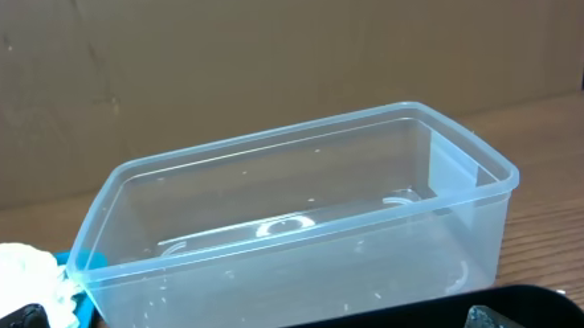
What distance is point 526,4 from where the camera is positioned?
0.592 meters

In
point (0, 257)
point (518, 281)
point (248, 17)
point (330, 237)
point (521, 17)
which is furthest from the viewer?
point (521, 17)

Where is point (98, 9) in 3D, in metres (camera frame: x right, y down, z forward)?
(-0.242, -0.193, 0.519)

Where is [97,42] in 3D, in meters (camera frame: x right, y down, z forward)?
(-0.252, -0.156, 0.536)

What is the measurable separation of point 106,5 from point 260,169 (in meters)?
0.293

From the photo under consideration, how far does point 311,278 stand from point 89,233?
0.561 ft

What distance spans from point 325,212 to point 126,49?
1.085 ft

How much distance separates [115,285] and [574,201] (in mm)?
409

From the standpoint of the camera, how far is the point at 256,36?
0.561 meters

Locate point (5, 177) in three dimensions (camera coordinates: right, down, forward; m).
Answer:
(-0.425, 0.021, 0.600)

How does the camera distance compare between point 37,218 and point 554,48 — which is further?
point 554,48

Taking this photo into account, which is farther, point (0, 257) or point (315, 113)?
point (315, 113)

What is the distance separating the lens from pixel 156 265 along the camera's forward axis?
269 millimetres

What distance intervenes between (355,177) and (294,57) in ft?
0.674

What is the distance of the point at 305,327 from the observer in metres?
0.275

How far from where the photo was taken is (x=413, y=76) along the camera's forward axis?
615mm

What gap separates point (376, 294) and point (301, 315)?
0.187 feet

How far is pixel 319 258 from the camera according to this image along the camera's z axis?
0.288 m

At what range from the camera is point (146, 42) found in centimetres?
54.5

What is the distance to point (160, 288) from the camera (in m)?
0.281

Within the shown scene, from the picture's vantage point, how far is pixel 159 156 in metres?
0.424

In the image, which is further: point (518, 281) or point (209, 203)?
point (209, 203)

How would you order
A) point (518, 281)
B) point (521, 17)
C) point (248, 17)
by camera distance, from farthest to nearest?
point (521, 17), point (248, 17), point (518, 281)
